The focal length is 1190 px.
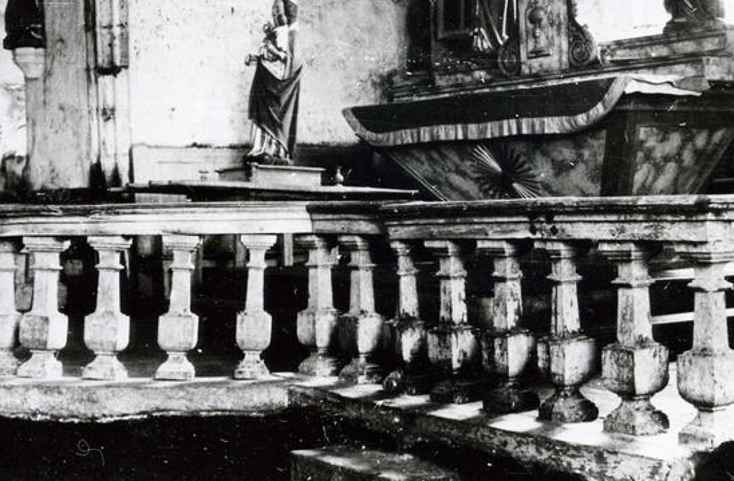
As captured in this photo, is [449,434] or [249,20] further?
[249,20]

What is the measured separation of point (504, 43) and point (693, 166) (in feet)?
11.6

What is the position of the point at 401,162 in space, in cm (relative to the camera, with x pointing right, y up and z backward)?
(26, 59, -900)

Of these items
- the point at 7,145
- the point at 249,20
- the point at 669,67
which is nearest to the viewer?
the point at 669,67

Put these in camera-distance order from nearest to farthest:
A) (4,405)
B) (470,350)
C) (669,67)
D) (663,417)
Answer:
1. (663,417)
2. (470,350)
3. (4,405)
4. (669,67)

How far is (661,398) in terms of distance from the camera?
478 cm

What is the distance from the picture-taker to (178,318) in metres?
5.52

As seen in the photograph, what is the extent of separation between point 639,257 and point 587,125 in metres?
3.46

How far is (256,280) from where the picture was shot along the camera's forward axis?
559cm

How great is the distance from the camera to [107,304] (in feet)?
18.2

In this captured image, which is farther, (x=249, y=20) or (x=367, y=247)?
(x=249, y=20)

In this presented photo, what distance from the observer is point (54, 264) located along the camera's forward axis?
572 cm

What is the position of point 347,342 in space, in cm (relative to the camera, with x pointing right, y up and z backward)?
(-9, -46, -546)

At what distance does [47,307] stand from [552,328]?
2629 mm

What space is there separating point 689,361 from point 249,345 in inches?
97.2

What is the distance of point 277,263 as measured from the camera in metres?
10.6

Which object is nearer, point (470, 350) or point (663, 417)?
point (663, 417)

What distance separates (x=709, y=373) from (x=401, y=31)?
944 centimetres

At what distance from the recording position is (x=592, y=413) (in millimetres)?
4194

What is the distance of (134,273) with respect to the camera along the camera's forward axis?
1059 cm

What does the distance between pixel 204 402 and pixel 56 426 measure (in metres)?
0.69

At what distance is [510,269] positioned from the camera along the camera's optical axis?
4449 mm

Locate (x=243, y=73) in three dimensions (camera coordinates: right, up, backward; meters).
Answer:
(-1.19, 1.62, -11.54)
